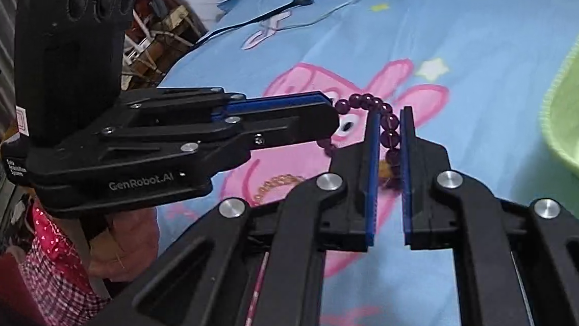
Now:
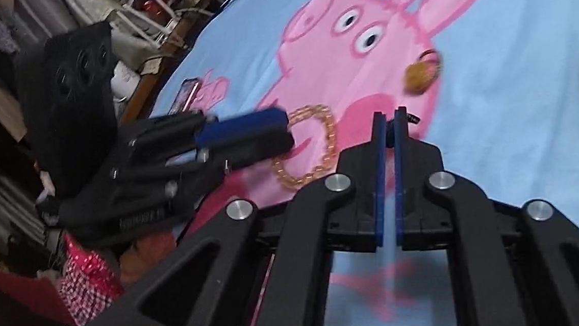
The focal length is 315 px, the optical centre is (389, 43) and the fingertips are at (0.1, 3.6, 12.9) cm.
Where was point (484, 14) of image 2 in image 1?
[445, 124]
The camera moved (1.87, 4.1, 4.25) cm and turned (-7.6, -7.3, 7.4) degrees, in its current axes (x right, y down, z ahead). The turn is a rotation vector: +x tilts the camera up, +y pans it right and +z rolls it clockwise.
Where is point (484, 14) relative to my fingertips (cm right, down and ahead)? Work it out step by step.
In image 1: (445, 124)
Lens distortion: too large to triangulate
Depth ~ 18.1 cm
Right of the camera ~ 5.7 cm
Down from the camera ~ -1.8 cm
From the fingertips = (right, down, depth) - fingertips = (5.7, -1.8, 18.1) - (0.1, 3.6, 12.9) = (5.6, -5.4, 5.2) cm
Between the fingers? no
